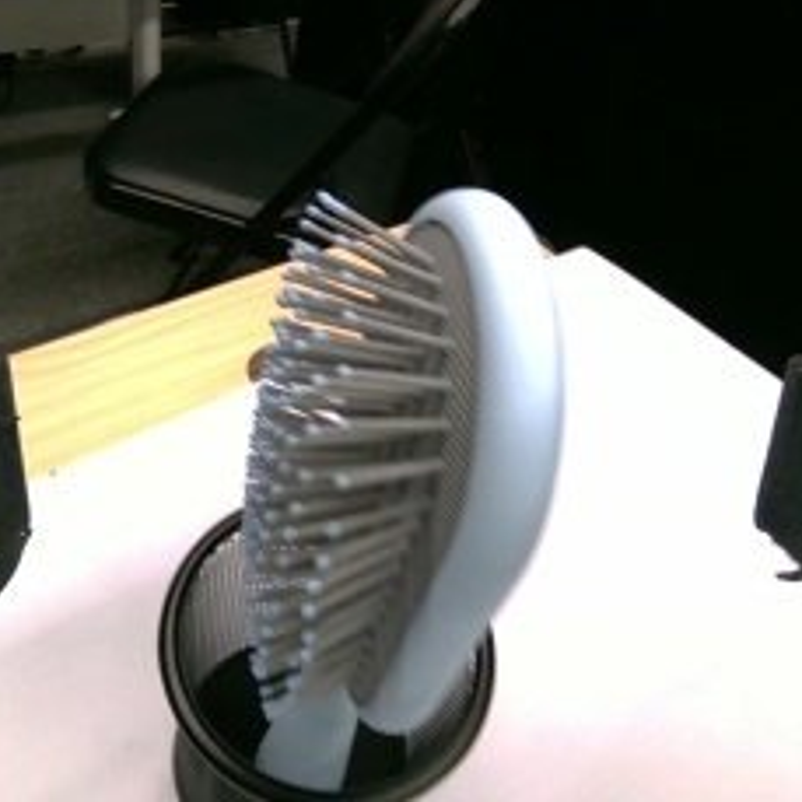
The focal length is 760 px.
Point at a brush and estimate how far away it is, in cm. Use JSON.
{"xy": [401, 460], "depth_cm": 11.0}
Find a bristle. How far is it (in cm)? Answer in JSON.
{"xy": [351, 425], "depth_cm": 11.0}
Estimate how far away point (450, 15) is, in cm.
70.2
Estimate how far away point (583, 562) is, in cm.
35.4
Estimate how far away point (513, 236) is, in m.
0.108
